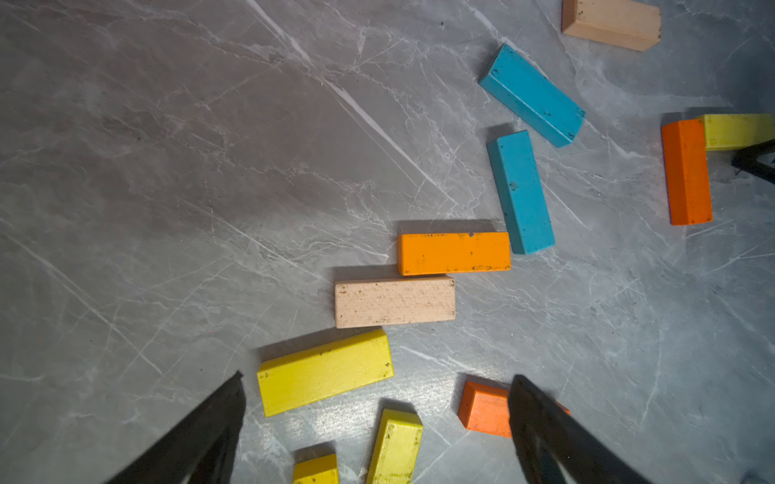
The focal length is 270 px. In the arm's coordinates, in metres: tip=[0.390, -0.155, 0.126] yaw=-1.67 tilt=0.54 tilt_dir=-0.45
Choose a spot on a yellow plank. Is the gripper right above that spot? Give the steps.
Yellow plank: at (321, 468)
Where the gripper would land: (352, 322)
Gap right in the image ≈ -0.022 m
Gap up in the image ≈ -0.094 m
Image right, in the arm's axes = (cos(yaw), sin(yaw)) = (cos(-1.67), sin(-1.67)) = (-0.099, -0.995)
Image up, in the arm's axes = (-sin(yaw), cos(yaw)) = (0.995, -0.099)
Move = gap right × image right + gap up × image up = -0.022 × (-0.099, -0.995) + (-0.094) × (0.995, -0.099) = (-0.091, 0.031) m
Goal = tip + move = (0.390, -0.155) + (-0.091, 0.031) = (0.299, -0.124) m
Distance to move = √((-0.091)² + 0.031²) = 0.096 m
Lined up (within 0.02 m)? 0.096 ≥ 0.02, so no
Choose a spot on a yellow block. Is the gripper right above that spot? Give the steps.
Yellow block: at (316, 374)
Where the gripper would land: (352, 322)
Gap right in the image ≈ -0.025 m
Gap up in the image ≈ -0.031 m
Image right, in the arm's axes = (cos(yaw), sin(yaw)) = (cos(-1.67), sin(-1.67)) = (-0.099, -0.995)
Image up, in the arm's axes = (-sin(yaw), cos(yaw)) = (0.995, -0.099)
Move = gap right × image right + gap up × image up = -0.025 × (-0.099, -0.995) + (-0.031) × (0.995, -0.099) = (-0.028, 0.028) m
Goal = tip + move = (0.390, -0.155) + (-0.028, 0.028) = (0.362, -0.127) m
Distance to move = √((-0.028)² + 0.028²) = 0.040 m
Lined up (within 0.02 m)? 0.040 ≥ 0.02, so no
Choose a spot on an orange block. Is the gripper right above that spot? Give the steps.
Orange block: at (682, 135)
Where the gripper would land: (352, 322)
Gap right in the image ≈ 0.299 m
Gap up in the image ≈ 0.140 m
Image right, in the arm's axes = (cos(yaw), sin(yaw)) = (cos(-1.67), sin(-1.67)) = (-0.099, -0.995)
Image up, in the arm's axes = (-sin(yaw), cos(yaw)) = (0.995, -0.099)
Move = gap right × image right + gap up × image up = 0.299 × (-0.099, -0.995) + 0.140 × (0.995, -0.099) = (0.110, -0.311) m
Goal = tip + move = (0.390, -0.155) + (0.110, -0.311) = (0.500, -0.466) m
Distance to move = √(0.110² + (-0.311)²) = 0.330 m
Lined up (within 0.02 m)? 0.330 ≥ 0.02, so no
